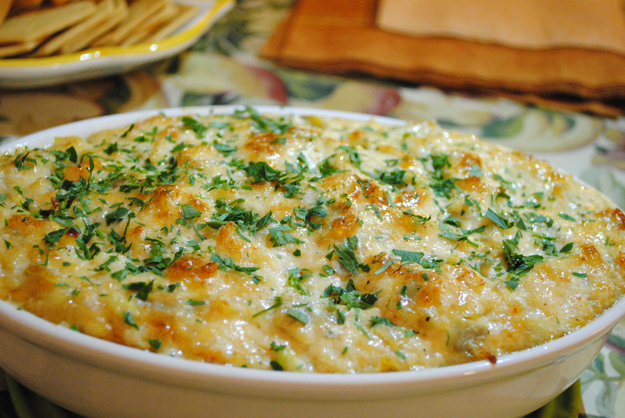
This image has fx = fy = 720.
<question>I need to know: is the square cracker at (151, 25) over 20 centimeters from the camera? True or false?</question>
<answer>True.</answer>
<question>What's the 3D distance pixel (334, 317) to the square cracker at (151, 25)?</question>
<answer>27.5 centimeters.</answer>
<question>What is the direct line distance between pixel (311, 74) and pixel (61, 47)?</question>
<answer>17.7 centimeters.</answer>
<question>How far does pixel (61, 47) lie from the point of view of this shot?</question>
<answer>40.3 centimeters.</answer>
